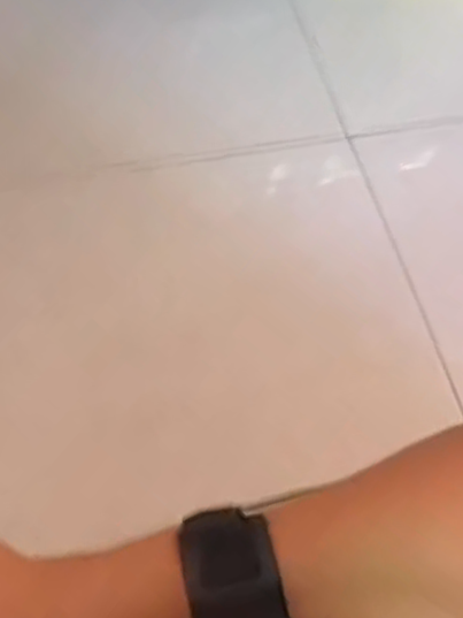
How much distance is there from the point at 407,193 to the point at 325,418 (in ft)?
0.92

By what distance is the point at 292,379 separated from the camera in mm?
873

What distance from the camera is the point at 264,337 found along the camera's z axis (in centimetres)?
88.1

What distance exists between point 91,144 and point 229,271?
10.56 inches

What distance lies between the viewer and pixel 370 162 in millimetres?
965

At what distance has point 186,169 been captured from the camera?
0.90 metres

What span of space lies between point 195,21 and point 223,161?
0.27m

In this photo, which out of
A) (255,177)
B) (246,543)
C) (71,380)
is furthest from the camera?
(255,177)

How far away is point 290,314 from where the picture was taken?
892 mm

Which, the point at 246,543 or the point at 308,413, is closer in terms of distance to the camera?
the point at 246,543

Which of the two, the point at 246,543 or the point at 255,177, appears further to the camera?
the point at 255,177

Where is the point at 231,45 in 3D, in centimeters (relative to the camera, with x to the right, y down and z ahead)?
(0.0, -34.8, 107.7)

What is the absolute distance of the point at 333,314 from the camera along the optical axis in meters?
0.90

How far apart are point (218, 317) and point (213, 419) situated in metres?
0.11

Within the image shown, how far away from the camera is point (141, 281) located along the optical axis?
87.0 cm

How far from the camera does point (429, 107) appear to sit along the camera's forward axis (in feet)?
4.23

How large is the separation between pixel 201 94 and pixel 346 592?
2.846ft

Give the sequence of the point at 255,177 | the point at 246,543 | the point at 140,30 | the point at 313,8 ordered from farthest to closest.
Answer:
the point at 313,8 → the point at 140,30 → the point at 255,177 → the point at 246,543

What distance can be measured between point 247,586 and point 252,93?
2.801 feet

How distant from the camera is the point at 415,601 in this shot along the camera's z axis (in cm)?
32.8

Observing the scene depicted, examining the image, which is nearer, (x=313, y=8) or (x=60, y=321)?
(x=60, y=321)

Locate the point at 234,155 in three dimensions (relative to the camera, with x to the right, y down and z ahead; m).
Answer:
(0.004, -0.172, 0.926)

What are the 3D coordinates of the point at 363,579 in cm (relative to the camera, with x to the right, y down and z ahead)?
(5.0, 10.2, 33.1)
